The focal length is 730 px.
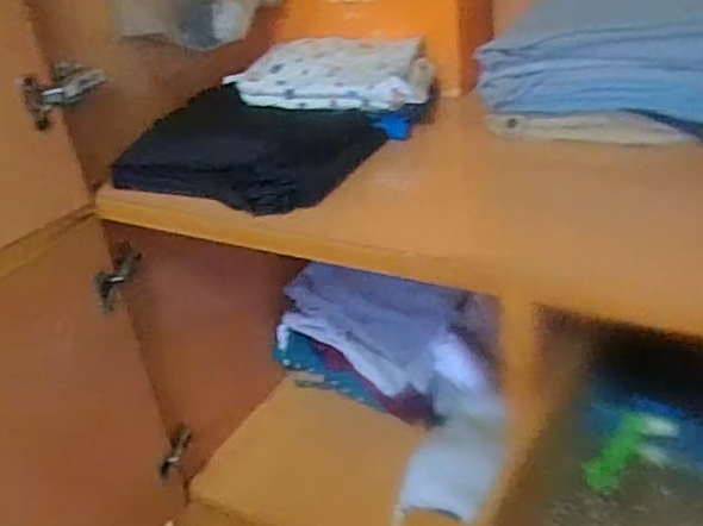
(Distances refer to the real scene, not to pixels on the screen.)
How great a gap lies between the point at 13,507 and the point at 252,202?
0.52 m

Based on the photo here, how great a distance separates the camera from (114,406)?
103.1 cm

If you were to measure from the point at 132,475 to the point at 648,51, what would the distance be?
2.864 ft

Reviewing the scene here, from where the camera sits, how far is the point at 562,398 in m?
0.76

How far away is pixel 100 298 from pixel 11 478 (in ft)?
0.85

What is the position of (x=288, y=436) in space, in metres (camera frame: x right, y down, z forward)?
(-0.106, 0.292, 1.227)

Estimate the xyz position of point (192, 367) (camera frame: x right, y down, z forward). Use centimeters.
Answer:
(-24.9, 16.3, 114.0)

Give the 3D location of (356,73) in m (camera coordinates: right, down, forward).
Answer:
(0.007, -0.240, 0.919)

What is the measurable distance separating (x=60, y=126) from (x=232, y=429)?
0.60 meters

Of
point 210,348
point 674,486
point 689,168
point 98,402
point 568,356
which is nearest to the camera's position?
point 674,486

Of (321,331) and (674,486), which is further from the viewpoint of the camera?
(321,331)

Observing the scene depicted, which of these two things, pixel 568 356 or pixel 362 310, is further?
pixel 362 310

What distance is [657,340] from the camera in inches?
28.98

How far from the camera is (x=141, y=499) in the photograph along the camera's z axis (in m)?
1.06

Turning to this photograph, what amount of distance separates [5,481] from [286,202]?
516 mm

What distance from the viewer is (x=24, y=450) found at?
938 mm

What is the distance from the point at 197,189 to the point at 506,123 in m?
0.37

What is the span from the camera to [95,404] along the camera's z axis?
1011 millimetres

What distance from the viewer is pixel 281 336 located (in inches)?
48.91

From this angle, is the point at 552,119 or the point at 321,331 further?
the point at 321,331

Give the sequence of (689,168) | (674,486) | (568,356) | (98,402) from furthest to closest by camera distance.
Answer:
(98,402) → (689,168) → (568,356) → (674,486)

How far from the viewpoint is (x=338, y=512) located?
1.19 metres

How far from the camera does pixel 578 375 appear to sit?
76.2 centimetres
